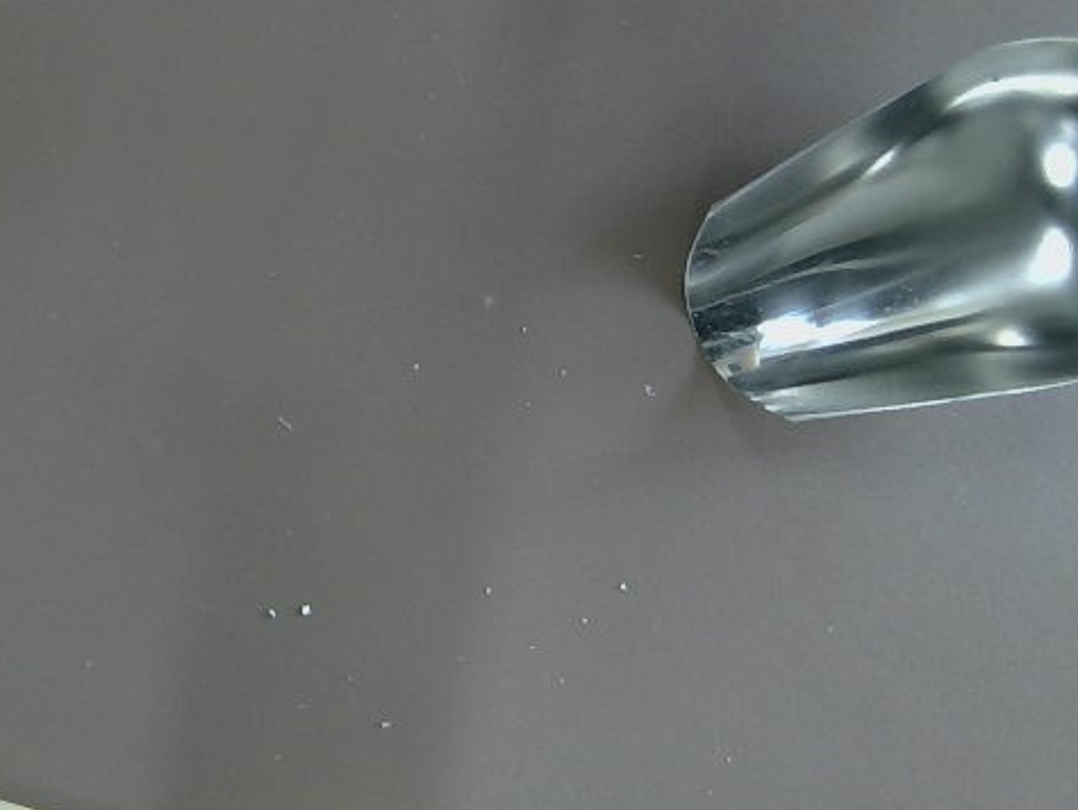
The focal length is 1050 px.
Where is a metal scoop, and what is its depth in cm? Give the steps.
Position in the image: (963, 246)
Opposite edges: (913, 92), (954, 399)
Span in pixels = √((954 - 913)² + (399 - 92)²) = 310 px
Physical span ≈ 9.1 cm
Depth = focal length × physical span / span in pixels = 1050 × 9.1 / 310 = 30.8 cm
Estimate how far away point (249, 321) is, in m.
0.351
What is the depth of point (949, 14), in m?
0.341
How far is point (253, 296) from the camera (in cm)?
35.2
